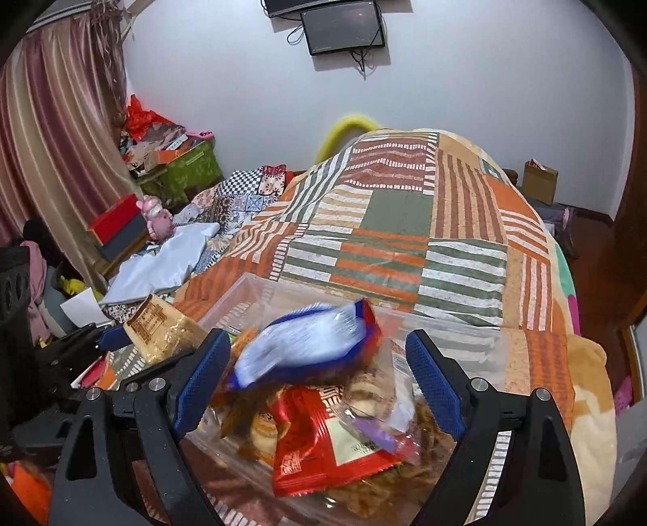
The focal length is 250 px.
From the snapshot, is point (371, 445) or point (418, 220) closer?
point (371, 445)

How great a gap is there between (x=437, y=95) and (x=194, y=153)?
1.523 metres

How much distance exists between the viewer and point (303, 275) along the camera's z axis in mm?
357

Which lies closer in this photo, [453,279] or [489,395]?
[489,395]

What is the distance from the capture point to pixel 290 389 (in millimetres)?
150

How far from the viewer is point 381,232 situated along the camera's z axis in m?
0.370

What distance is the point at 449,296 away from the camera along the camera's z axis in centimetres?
28.5

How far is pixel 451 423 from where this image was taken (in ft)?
0.199

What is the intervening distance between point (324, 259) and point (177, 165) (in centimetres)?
139.2

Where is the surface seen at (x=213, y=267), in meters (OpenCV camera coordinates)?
(-0.180, -0.002, 0.413)

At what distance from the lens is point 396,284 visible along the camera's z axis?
1.015 feet

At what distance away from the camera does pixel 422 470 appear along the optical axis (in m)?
0.101

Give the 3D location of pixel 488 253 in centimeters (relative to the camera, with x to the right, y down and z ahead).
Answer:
(24.0, -2.1, 28.9)

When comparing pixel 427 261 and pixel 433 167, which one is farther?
pixel 433 167

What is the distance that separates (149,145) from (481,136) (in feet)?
7.280

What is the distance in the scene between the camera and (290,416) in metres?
0.135

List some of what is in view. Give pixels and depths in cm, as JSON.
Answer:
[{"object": "red packet", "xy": [324, 445], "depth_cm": 11.1}, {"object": "blue-and-white snack bag", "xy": [307, 348], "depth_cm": 14.8}, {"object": "cracker pack", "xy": [162, 328], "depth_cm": 12.6}, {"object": "green box", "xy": [186, 170], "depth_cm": 134.0}]

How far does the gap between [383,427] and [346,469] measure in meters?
0.037
